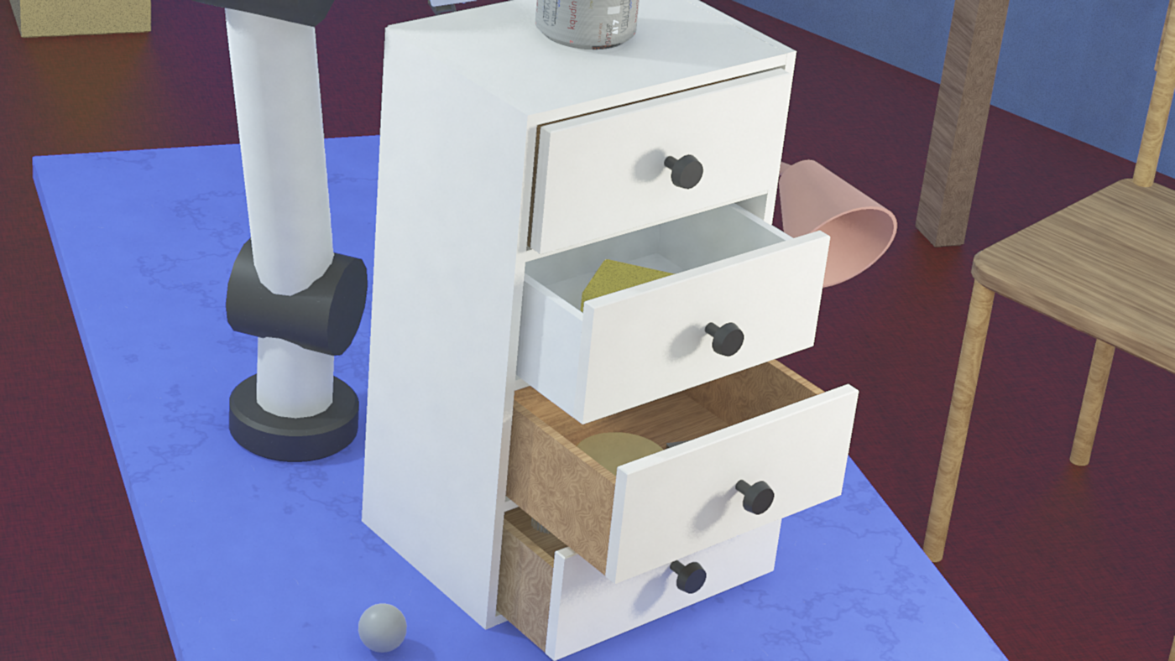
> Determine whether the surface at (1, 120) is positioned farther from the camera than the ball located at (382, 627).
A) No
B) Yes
B
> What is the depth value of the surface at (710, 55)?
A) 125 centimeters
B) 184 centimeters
B
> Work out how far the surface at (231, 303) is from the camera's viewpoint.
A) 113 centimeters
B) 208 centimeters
B
